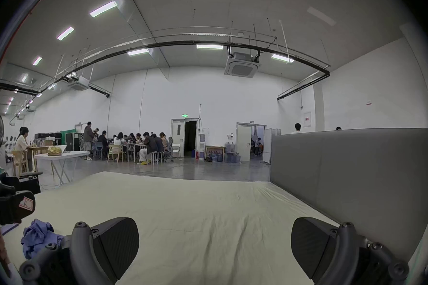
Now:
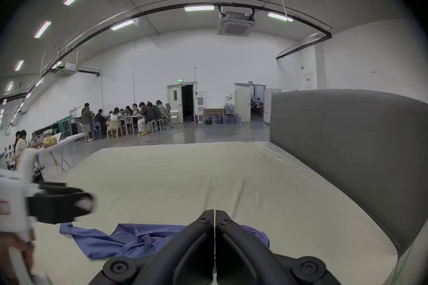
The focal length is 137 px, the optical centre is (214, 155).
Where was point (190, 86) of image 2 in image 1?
[194, 122]
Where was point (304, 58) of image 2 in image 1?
[303, 98]
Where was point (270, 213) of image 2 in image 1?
[272, 249]
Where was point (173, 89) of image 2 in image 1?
[177, 124]
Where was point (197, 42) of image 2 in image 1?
[204, 80]
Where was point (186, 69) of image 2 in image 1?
[192, 105]
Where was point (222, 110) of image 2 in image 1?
[223, 148]
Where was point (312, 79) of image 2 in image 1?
[310, 118]
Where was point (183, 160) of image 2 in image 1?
[186, 196]
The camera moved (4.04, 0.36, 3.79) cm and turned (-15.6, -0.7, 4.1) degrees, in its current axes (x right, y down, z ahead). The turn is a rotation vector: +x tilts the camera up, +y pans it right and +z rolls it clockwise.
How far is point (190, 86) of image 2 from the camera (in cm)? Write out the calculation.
Same point in image 1: (194, 122)
Lens distortion: too large to triangulate
Depth ≈ 675.5 cm
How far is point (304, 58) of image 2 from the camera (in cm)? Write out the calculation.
Same point in image 1: (303, 98)
Lens distortion: too large to triangulate
Depth ≈ 564.3 cm
